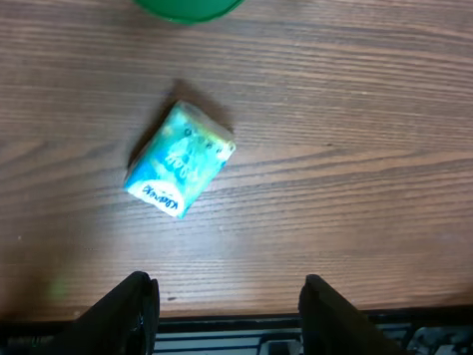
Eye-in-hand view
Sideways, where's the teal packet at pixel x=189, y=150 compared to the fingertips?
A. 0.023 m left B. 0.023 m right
A
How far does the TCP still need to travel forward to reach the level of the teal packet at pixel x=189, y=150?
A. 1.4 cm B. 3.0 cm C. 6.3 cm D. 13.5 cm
D
